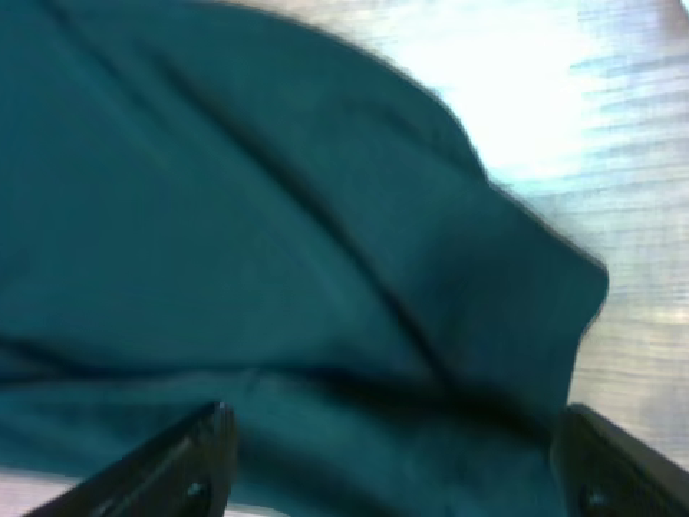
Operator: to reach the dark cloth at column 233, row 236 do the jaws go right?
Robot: No.
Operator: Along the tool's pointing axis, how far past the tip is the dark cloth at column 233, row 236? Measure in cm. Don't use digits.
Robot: Seventeen centimetres.
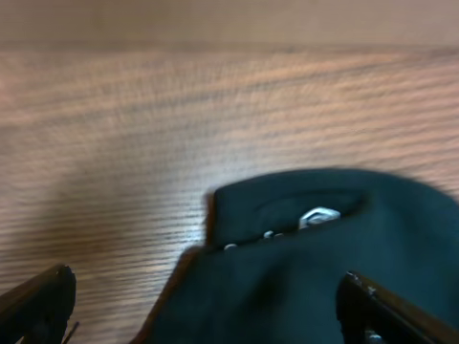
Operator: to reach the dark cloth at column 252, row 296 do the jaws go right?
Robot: Yes.
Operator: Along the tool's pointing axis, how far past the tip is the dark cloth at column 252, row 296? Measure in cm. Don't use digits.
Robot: Four centimetres.
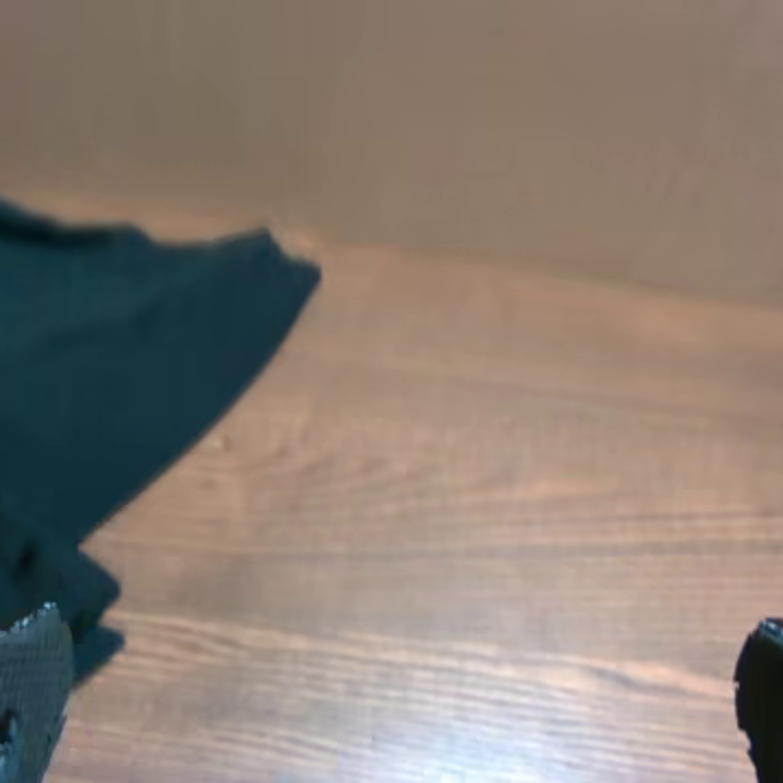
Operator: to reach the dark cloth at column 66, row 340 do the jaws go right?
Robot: No.
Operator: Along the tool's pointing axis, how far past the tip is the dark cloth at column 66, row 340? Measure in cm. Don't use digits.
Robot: Thirty-four centimetres.
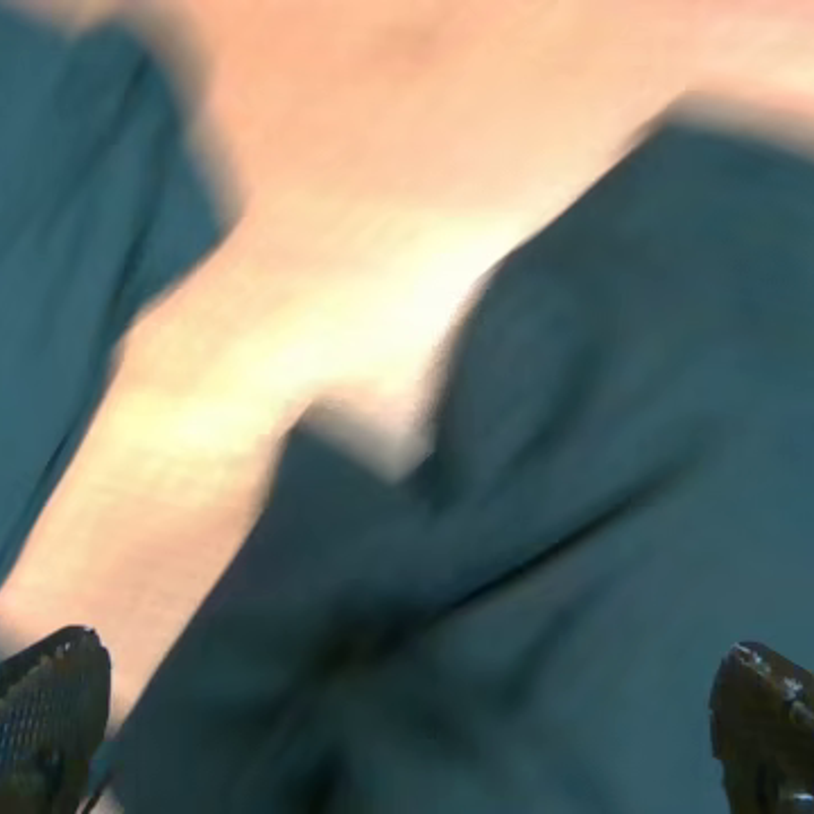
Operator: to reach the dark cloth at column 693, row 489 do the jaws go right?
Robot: Yes.
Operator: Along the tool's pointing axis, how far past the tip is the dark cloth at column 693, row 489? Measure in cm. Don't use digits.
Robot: Nineteen centimetres.
